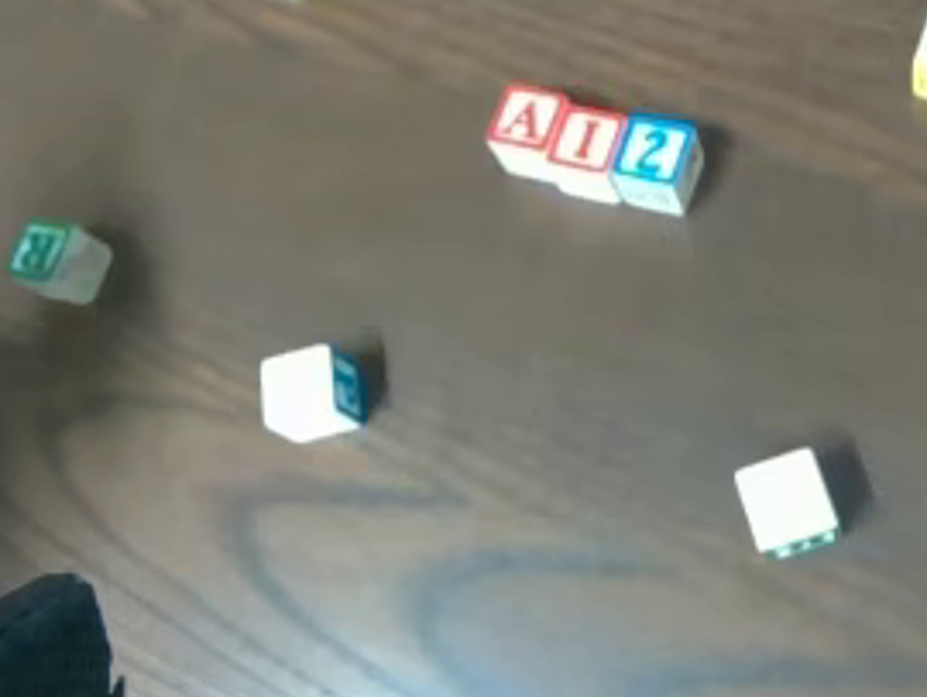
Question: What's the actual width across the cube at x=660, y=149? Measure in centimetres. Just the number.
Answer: 3.5

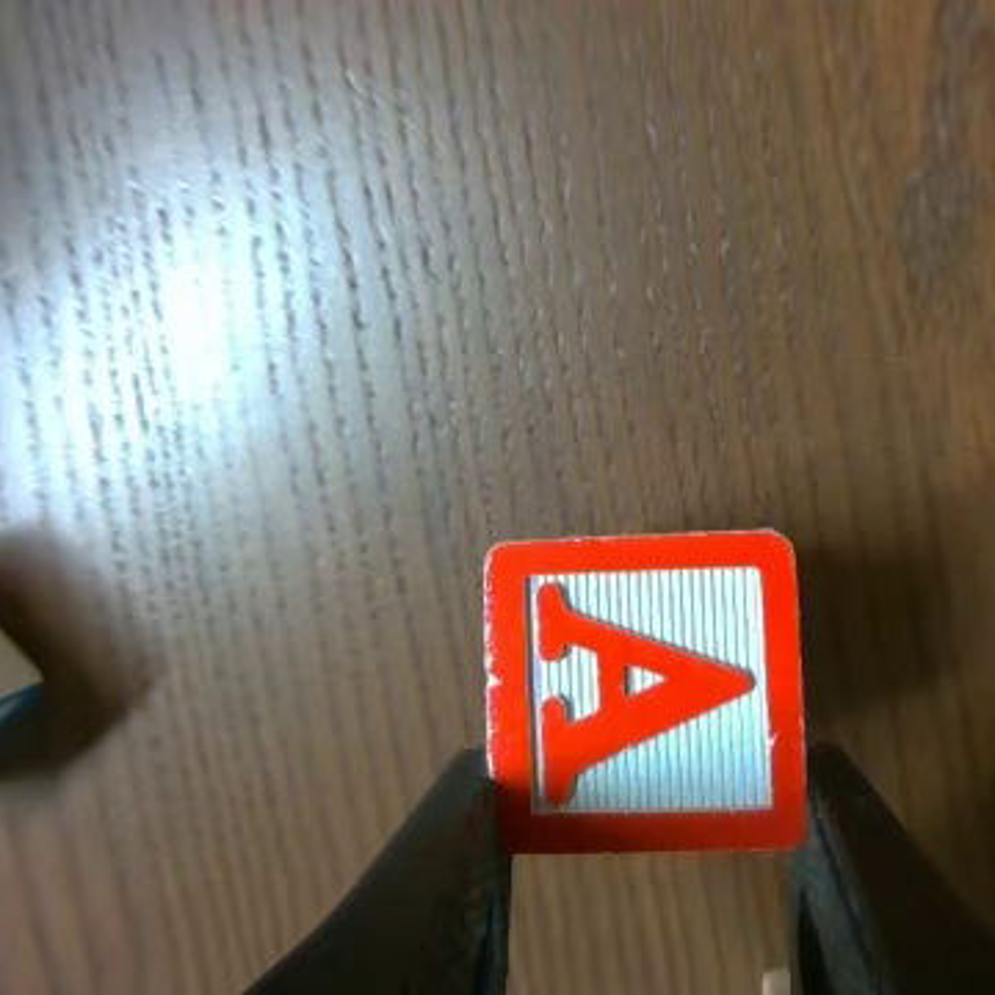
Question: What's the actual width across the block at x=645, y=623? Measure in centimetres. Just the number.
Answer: 3.0

